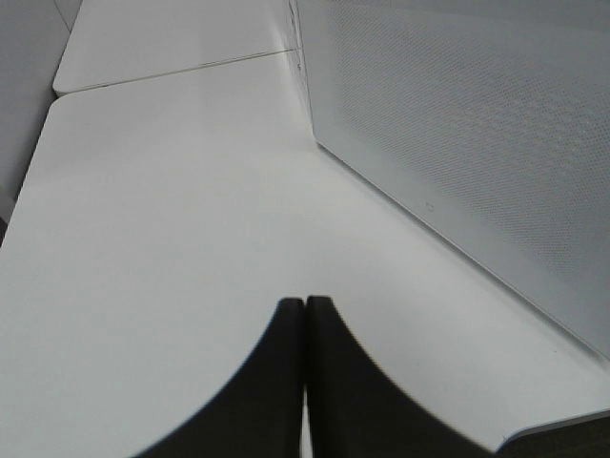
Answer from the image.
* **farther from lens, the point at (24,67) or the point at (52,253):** point at (24,67)
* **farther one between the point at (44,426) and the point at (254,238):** point at (254,238)
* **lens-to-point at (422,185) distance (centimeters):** 41.2
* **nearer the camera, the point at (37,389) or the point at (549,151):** point at (549,151)
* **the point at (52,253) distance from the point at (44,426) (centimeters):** 18.2
